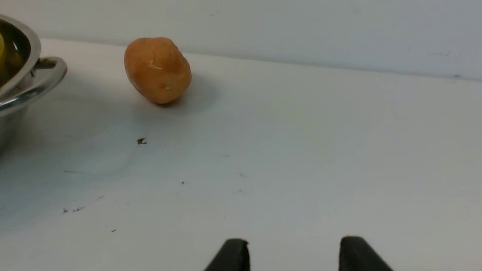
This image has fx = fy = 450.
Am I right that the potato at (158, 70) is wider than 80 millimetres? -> No.
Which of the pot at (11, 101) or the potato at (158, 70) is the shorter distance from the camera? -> The nearer one is the pot.
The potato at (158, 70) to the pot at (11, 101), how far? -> approx 14.4 centimetres
